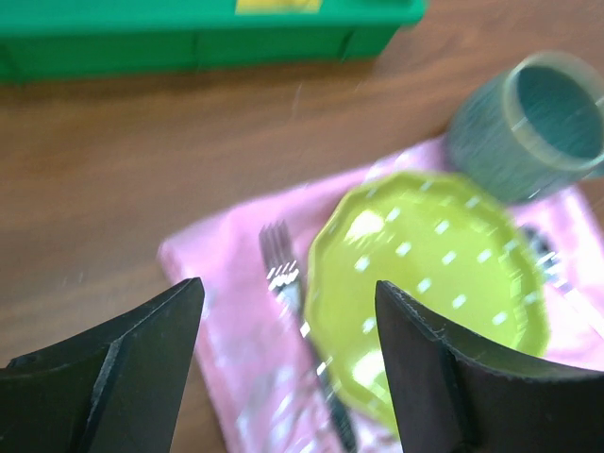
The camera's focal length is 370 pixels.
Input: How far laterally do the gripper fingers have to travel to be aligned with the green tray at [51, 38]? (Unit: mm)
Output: Centering the tool tip on the green tray at [51, 38] calls for a sideways translation of 153 millimetres to the left.
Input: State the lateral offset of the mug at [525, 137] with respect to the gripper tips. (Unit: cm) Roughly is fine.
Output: Taken left-right from the claw, the mug at [525, 137] is located 16 centimetres to the right.
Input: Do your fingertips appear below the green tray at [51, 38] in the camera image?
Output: Yes.
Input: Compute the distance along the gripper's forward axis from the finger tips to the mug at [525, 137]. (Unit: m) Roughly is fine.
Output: The forward offset of the mug at [525, 137] from the gripper's fingertips along the gripper's axis is 0.13 metres.
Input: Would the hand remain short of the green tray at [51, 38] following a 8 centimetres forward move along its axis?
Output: yes
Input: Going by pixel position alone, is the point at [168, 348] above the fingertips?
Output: No.
